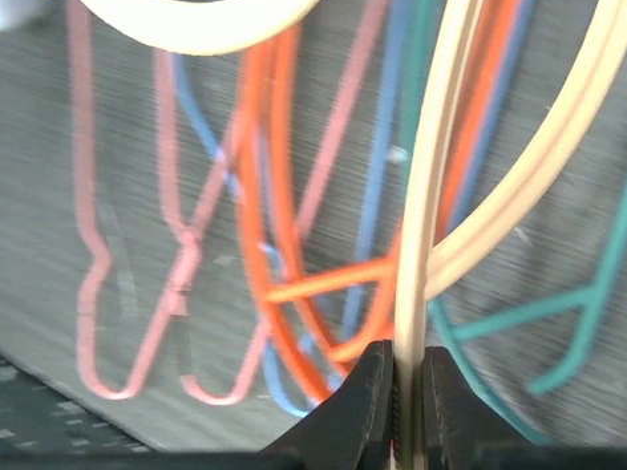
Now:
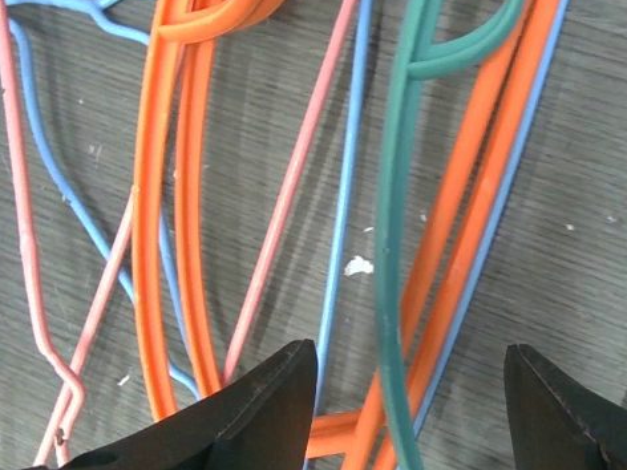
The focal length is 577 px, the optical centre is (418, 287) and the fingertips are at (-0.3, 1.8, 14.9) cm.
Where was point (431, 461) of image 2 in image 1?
[449, 305]
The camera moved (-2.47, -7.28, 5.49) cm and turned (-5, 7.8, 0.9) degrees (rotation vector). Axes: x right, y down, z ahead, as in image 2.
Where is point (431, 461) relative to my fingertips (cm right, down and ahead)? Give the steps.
In image 1: (449, 305)
Lens distortion: small
Corrected for the turn = (449, 305) rotated by (5, -7.8, -0.9) degrees = (370, 255)
Disparity in y = 255 - 461 = -206 px
Pixels from centre = 255 - 287 = -32 px
Depth = (focal length × move down - pixels from centre × move ahead) / disparity = (577 × (-7.28) - (-32) × 5.49) / (-206) = (-4200.56 - (-175.68)) / (-206) = -4024.88 / (-206) = 19.5 cm
Right of the camera = (x - centre x) × depth / focal length = (431 - 418) × 19.5 / 577 = 0.4 cm
Down from the camera = (y - centre y) × depth / focal length = (461 - 287) × 19.5 / 577 = 5.9 cm
Offset = (right, down, depth) - fingertips = (0.4, 5.9, 19.5) - (-0.3, 1.8, 14.9) = (0.7, 4.1, 4.6) cm
If I closed now, would that point be between the fingertips? no
